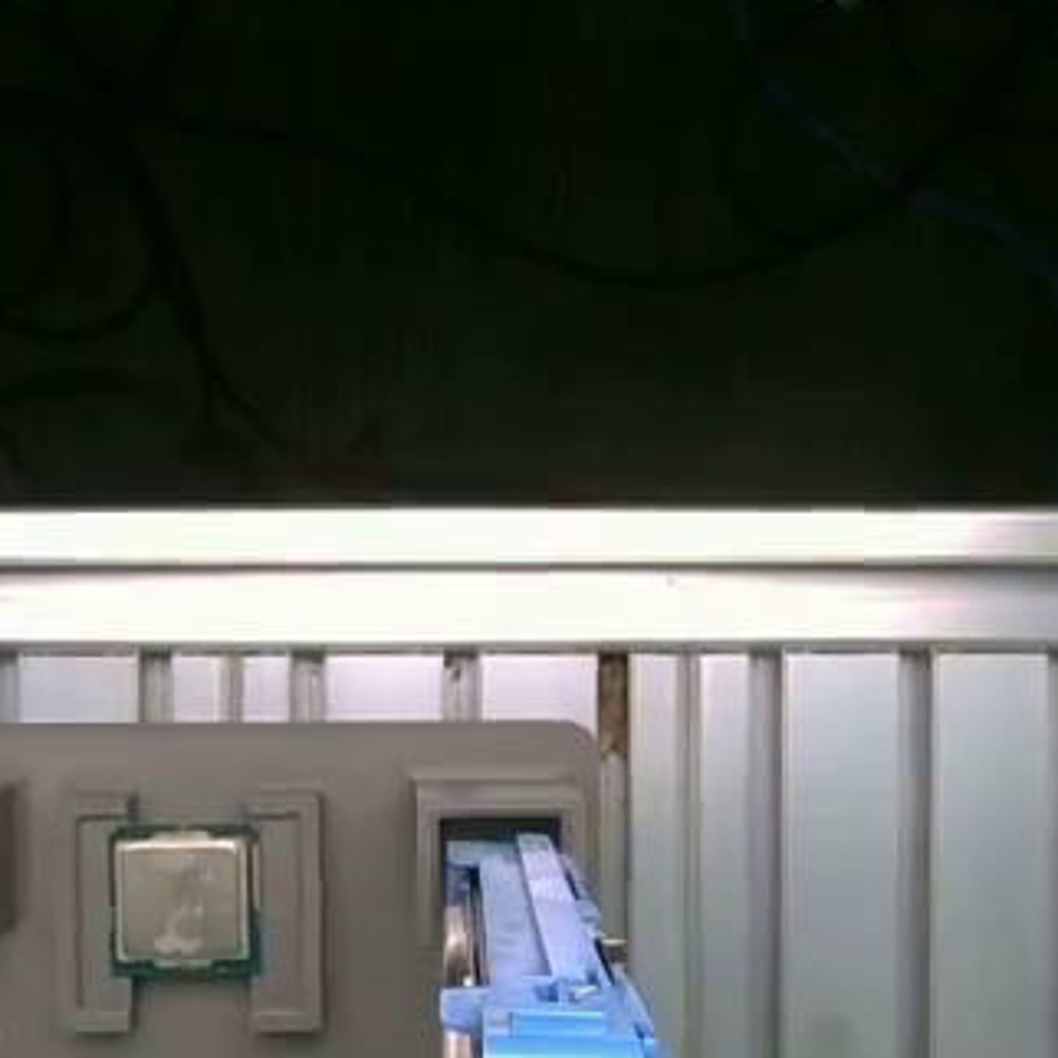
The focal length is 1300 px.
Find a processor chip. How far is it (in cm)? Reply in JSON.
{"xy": [185, 901], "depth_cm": 31.9}
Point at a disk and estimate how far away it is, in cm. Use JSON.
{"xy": [520, 915], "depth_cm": 20.3}
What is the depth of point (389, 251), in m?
1.167
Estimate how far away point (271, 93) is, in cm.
116.3
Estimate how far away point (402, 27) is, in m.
1.161
